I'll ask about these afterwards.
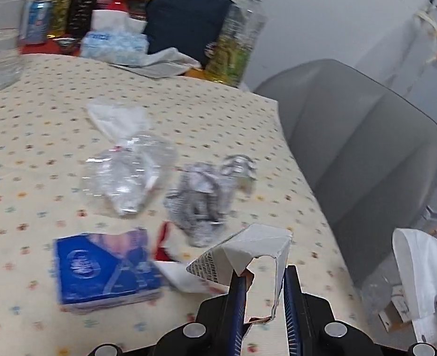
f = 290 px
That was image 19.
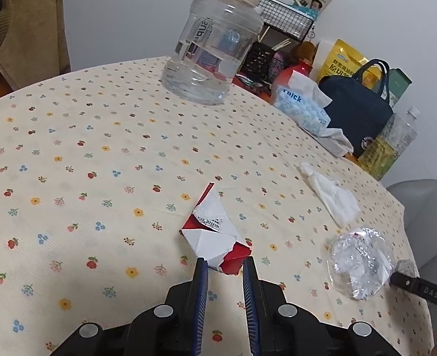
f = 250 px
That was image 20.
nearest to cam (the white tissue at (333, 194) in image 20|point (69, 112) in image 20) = Point (69, 112) in image 20.
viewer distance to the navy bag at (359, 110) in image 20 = 57 cm.
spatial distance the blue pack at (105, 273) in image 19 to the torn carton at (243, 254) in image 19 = 11 cm.
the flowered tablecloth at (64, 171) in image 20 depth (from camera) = 17 cm.
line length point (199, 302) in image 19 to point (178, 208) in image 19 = 9 cm.
